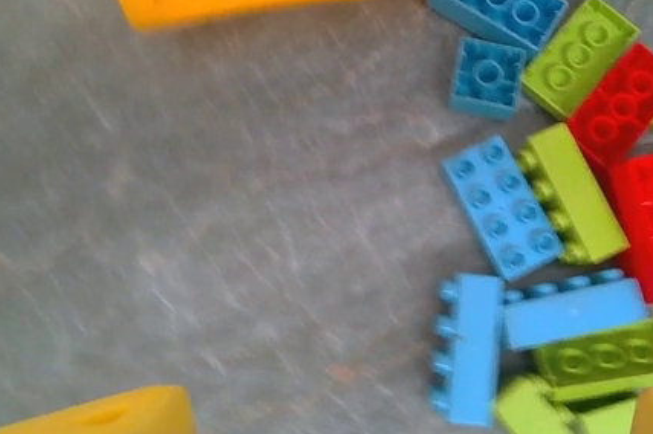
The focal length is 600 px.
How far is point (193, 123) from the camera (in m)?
0.303
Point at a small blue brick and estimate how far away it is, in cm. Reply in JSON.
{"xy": [505, 8], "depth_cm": 30.1}
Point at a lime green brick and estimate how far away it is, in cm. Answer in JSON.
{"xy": [597, 34], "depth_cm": 31.5}
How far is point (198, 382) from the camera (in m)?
0.279
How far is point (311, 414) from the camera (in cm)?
27.9
